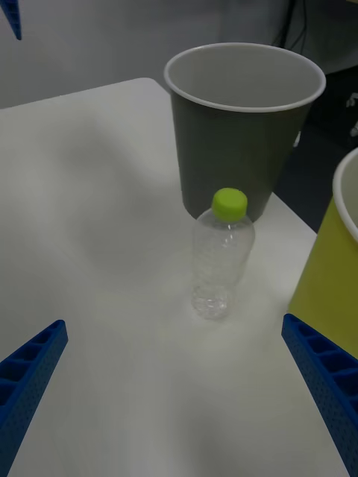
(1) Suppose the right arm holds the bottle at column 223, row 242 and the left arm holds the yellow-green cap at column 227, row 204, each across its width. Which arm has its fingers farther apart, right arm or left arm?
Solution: Right arm
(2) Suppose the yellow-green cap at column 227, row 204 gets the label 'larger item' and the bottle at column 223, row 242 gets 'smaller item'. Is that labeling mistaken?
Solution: Yes
